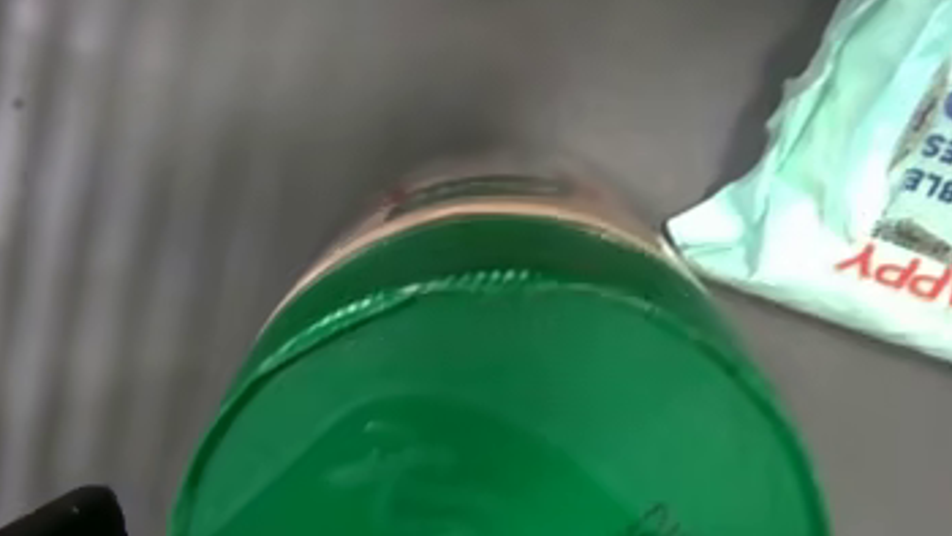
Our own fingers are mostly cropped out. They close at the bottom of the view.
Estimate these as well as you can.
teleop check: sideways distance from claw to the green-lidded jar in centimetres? Approximately 0.4 centimetres to the left.
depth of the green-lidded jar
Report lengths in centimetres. Looks like 7.1 centimetres.
